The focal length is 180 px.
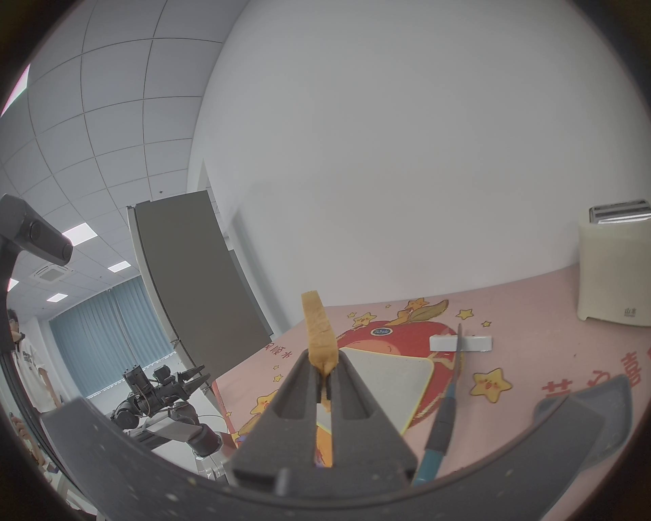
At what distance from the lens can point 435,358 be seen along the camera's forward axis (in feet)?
0.780

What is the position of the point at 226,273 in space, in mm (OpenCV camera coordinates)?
(-548, 77, 889)

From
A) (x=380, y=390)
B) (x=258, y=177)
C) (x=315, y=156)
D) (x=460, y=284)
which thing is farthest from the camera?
(x=258, y=177)

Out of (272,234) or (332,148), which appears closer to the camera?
(332,148)

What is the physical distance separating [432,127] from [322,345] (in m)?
0.471

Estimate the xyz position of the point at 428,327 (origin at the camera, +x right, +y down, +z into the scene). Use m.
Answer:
(0.211, 0.140, 0.317)

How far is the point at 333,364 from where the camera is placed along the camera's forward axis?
0.242ft

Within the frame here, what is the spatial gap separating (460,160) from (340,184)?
12.78 inches

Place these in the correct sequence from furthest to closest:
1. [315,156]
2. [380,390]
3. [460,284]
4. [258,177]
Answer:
[258,177]
[315,156]
[460,284]
[380,390]

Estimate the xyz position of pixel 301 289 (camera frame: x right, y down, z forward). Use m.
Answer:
(-0.111, 0.140, 0.805)

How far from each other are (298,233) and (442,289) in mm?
538

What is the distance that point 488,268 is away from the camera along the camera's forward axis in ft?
1.035

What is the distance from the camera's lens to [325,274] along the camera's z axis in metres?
0.670

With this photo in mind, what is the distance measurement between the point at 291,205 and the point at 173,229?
2.193ft

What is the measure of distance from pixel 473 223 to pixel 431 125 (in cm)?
24.1

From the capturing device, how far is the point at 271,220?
0.793 m

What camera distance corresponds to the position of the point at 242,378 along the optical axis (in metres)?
0.432

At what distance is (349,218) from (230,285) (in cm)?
74.6

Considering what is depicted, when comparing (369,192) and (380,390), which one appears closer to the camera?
(380,390)

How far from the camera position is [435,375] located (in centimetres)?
20.8

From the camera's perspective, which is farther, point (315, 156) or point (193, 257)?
point (193, 257)

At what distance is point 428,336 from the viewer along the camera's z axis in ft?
0.969

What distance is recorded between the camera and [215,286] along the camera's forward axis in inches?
32.67
